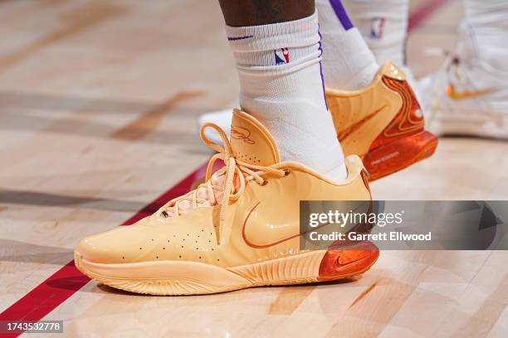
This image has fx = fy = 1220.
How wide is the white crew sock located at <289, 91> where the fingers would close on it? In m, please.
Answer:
approx. 0.1m
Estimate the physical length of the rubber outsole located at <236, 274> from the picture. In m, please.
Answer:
approx. 0.3m
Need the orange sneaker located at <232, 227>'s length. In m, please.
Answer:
approx. 0.3m
